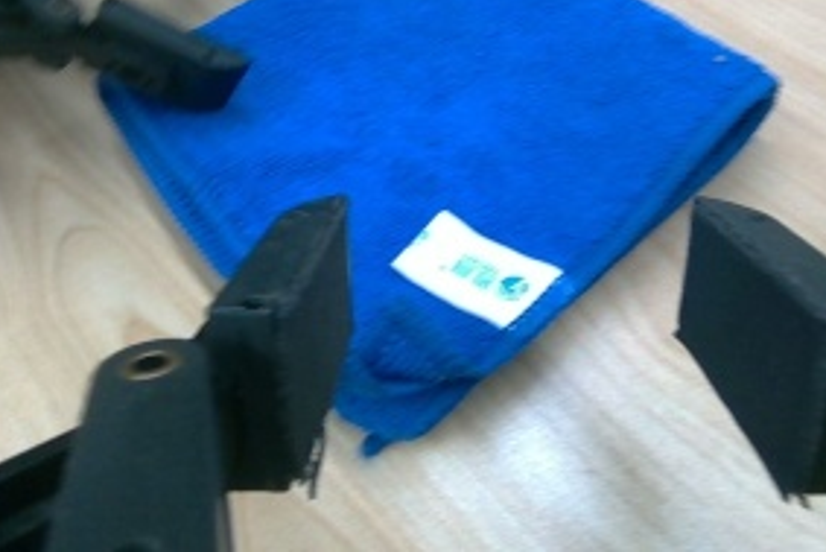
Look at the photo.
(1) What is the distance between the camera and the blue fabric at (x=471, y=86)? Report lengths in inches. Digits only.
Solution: 7.4
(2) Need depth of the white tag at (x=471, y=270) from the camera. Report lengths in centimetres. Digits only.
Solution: 15.3
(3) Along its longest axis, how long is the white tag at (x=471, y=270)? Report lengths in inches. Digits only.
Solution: 1.3
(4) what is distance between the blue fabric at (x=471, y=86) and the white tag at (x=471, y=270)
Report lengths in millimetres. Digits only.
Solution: 62
